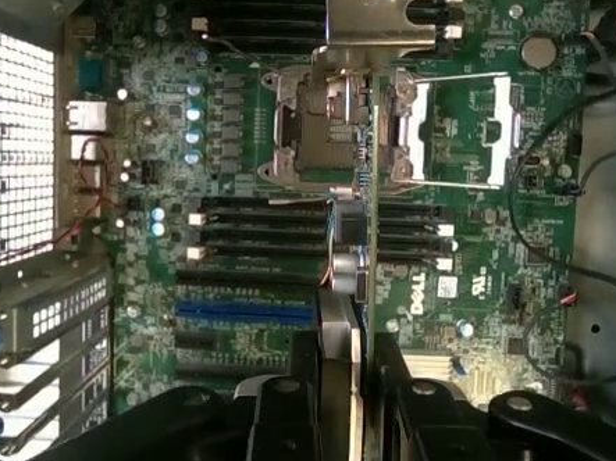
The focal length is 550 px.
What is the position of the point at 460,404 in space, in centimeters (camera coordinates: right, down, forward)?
(2.9, 3.4, 10.7)

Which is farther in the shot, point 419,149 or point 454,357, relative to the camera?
point 454,357

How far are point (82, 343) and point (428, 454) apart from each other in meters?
0.270

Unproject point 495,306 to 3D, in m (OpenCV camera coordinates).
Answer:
(0.115, 0.046, 0.340)

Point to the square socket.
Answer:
[330, 127]

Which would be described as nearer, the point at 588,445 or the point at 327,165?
the point at 588,445

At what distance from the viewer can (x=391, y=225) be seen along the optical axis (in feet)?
1.090

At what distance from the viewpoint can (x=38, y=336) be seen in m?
0.259

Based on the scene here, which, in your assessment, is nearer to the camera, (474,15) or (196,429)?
(196,429)

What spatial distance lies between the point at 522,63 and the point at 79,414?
0.328 m

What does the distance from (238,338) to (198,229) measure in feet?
0.251

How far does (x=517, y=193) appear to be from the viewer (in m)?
0.330

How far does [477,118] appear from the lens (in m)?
0.326

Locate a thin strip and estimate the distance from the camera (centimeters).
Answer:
(356, 277), 15.3 centimeters

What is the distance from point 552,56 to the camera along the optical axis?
12.39 inches

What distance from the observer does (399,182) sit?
0.327 meters

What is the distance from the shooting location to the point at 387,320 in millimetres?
344

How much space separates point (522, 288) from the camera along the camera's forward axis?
33.7cm

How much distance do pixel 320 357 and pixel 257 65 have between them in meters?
0.233
